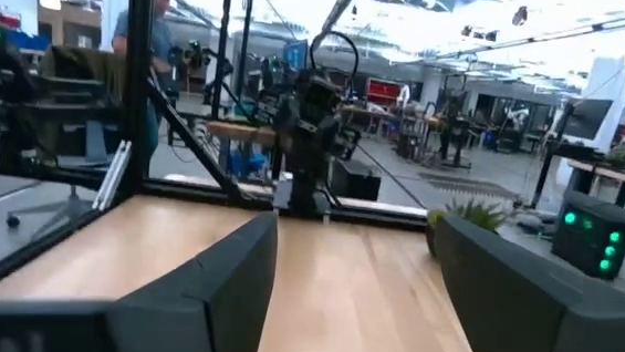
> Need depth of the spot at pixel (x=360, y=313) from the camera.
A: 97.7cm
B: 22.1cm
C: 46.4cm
C: 46.4cm
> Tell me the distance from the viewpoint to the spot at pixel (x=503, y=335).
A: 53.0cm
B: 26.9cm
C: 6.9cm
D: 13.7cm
C: 6.9cm
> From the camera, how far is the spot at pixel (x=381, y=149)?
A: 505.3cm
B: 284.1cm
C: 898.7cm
A: 505.3cm
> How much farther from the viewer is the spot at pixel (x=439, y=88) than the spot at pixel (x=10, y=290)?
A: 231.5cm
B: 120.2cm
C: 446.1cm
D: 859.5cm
C: 446.1cm
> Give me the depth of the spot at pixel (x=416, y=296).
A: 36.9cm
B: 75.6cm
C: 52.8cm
C: 52.8cm
